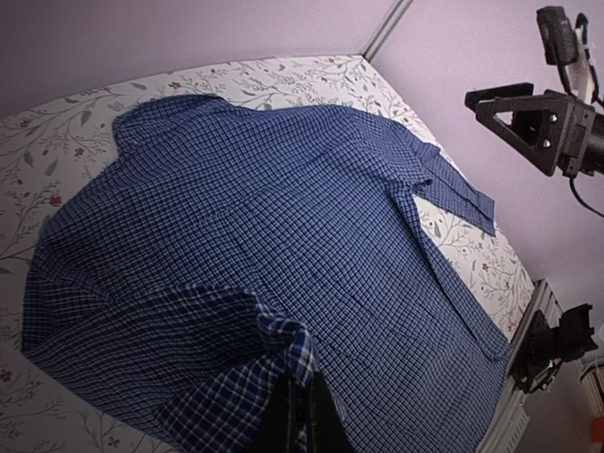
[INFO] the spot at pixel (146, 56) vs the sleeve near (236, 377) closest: the sleeve near (236, 377)
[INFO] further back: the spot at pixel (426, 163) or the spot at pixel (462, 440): the spot at pixel (426, 163)
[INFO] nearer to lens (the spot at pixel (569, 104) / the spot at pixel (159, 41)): the spot at pixel (569, 104)
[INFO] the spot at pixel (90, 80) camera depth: 15 in
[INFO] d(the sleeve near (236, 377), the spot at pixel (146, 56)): 19 in
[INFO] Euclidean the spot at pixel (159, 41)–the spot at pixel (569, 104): 20 in
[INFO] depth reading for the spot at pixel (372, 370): 14 in
